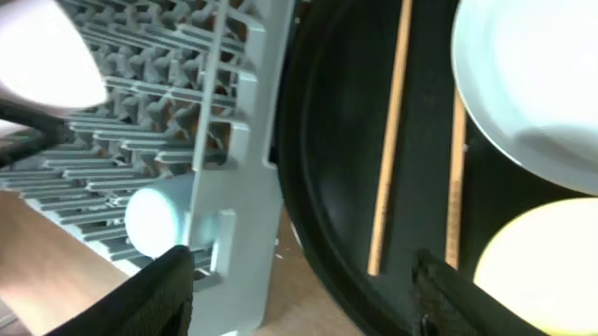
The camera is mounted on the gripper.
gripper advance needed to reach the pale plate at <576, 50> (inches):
6.1
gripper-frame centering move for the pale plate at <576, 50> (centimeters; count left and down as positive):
(-16.9, -2.2)
